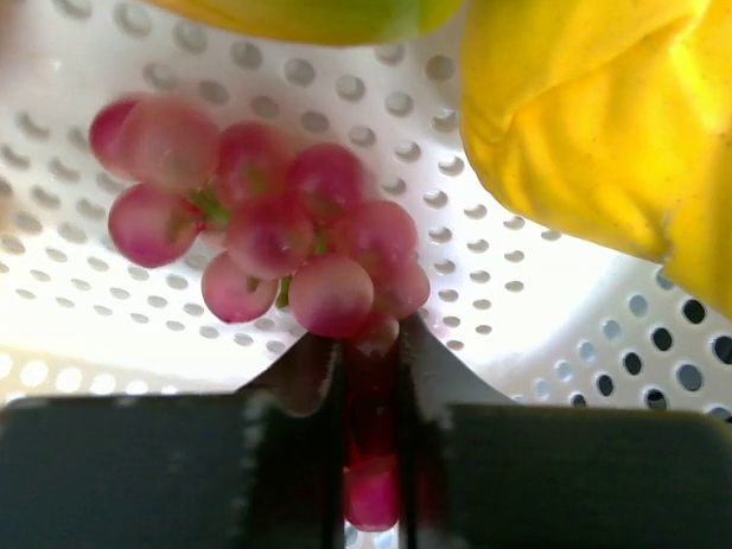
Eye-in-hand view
1. How far is the spot at pixel 222,350 from me, looking through this camera? Round it.
0.16 m
2. How far is the spot at pixel 215,262 from me, looking through this camera? Round it.
0.12 m
3. How far is the spot at pixel 623,127 from me, looking through this camera? Round it.
0.06 m
4. How far is the spot at pixel 691,228 from me, looking through this camera? Round it.
0.06 m
